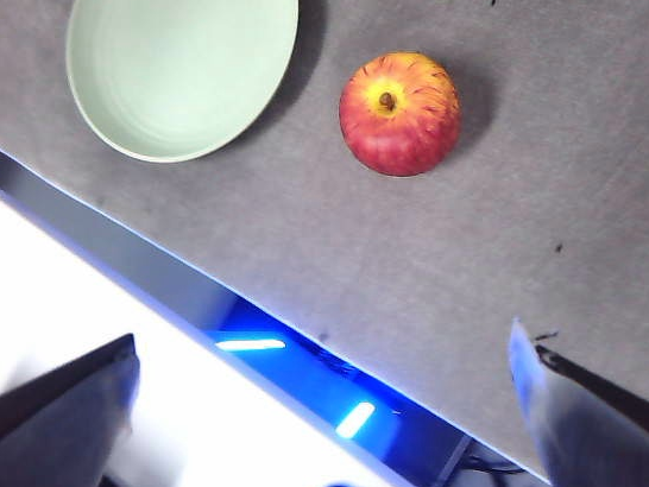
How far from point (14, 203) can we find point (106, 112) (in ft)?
0.435

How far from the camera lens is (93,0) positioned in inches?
17.04

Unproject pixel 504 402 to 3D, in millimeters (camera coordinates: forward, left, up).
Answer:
(335, -113, -100)

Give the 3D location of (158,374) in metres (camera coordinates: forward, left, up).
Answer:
(0.414, 0.127, -0.101)

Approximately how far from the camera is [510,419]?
1.095 feet

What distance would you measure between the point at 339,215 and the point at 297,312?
0.249 ft

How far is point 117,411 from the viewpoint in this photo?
11.4 cm

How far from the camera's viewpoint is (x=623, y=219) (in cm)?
31.9

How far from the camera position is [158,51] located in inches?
16.90

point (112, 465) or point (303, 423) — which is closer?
point (303, 423)

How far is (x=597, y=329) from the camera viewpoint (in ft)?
1.052

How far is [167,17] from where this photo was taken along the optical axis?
0.431 meters

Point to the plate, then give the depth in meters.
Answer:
[181, 51], 0.422 meters

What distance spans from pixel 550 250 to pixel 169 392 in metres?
0.291

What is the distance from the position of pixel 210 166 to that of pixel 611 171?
27.6cm

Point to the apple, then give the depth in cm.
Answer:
(398, 112), 30.4 cm

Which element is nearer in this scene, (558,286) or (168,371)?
(558,286)

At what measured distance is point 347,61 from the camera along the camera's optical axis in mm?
382

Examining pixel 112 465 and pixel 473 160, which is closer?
pixel 473 160
